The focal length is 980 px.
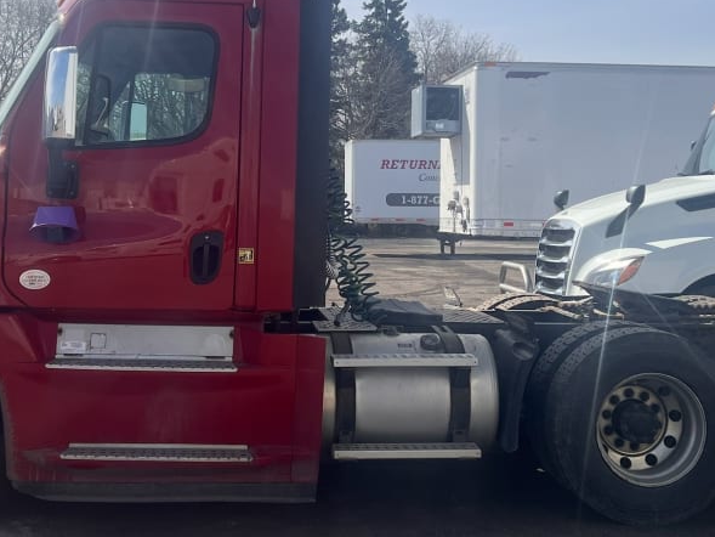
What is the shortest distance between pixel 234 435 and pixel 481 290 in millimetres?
12796

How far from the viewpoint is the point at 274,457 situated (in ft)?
17.3

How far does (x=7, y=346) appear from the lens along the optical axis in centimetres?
504

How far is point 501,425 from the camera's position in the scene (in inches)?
229

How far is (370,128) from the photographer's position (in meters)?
54.1

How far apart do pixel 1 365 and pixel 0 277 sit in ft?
1.46

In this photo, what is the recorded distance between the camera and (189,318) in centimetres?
520

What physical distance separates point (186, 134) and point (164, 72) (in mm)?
356

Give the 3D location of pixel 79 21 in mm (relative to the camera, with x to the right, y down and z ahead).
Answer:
(-1466, -1300, 5030)

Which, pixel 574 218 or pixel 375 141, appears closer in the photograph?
pixel 574 218

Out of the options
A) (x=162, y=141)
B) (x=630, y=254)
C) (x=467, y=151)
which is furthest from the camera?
(x=467, y=151)

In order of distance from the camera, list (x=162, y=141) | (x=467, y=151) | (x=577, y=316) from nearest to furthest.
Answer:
(x=162, y=141) < (x=577, y=316) < (x=467, y=151)

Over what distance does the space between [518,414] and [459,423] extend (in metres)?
0.36

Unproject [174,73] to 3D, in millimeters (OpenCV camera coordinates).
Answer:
(-971, -1031, 5096)

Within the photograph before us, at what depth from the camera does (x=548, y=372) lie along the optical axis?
5790 mm

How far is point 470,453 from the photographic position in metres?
5.56

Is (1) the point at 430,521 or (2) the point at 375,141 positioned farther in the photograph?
(2) the point at 375,141

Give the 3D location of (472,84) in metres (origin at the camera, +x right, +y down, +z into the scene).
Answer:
(2.39, -3.83, 20.27)

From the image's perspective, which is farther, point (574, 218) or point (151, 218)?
point (574, 218)

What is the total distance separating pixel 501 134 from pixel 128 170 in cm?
1568

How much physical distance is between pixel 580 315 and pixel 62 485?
10.8 feet

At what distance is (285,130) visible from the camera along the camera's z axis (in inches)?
201

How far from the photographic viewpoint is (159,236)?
5081 millimetres
